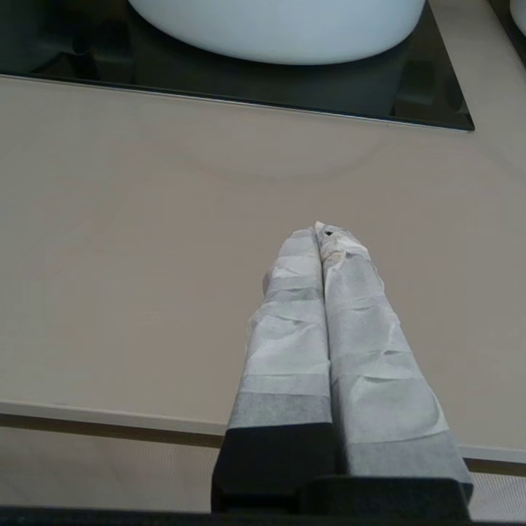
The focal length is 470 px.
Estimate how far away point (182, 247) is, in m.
0.309
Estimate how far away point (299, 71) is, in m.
0.450
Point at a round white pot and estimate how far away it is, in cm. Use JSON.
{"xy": [280, 31], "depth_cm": 41.6}
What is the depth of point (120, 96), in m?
0.407
